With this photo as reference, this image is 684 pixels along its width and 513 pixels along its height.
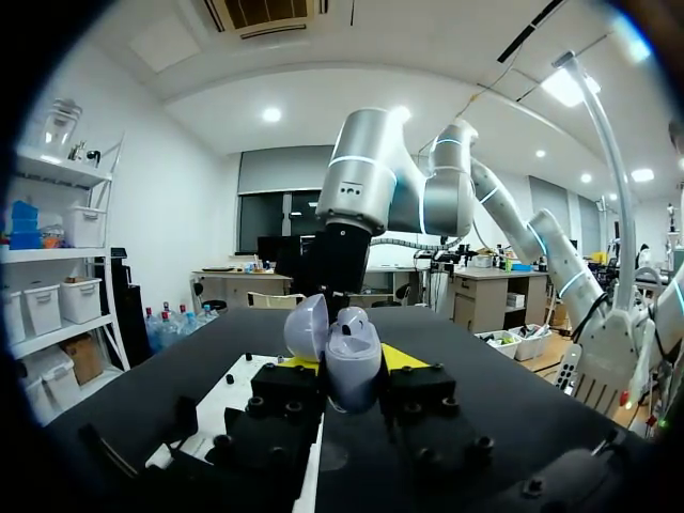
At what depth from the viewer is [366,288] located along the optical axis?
2.82 m

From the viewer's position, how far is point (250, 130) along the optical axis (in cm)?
225.3

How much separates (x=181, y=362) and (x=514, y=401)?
0.53 m

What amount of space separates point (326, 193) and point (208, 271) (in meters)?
2.58

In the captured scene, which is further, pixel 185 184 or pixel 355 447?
pixel 185 184

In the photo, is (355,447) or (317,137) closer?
(355,447)

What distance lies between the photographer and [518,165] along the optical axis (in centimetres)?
275.5

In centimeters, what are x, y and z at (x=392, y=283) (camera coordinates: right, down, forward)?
(50.3, 28.3, 276.2)

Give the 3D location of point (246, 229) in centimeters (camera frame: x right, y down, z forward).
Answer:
(-154.6, -46.4, 301.4)

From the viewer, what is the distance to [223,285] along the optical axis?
9.316 ft

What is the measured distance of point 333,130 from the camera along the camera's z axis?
2491mm

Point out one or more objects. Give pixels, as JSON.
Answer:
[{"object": "lavender earbud case", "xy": [354, 358]}]

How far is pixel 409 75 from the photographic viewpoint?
4.520 ft

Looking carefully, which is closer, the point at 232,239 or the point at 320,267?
the point at 320,267

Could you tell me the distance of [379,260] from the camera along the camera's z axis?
2959 millimetres

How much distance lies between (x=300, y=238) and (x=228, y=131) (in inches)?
67.81

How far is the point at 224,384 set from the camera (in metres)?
0.25

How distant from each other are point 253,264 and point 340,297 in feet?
7.87
